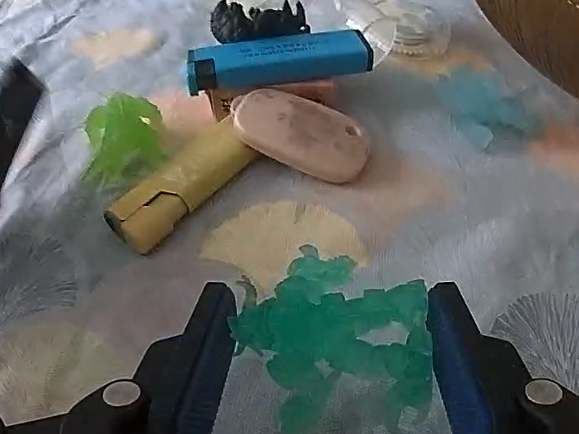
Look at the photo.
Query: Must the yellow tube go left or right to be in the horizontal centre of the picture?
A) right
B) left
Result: A)
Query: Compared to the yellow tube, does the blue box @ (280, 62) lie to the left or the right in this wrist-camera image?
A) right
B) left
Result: A)
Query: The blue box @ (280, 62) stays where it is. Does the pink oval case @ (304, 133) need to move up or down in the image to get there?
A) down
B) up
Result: B)
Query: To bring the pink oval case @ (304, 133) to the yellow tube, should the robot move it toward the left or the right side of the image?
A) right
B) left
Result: B)
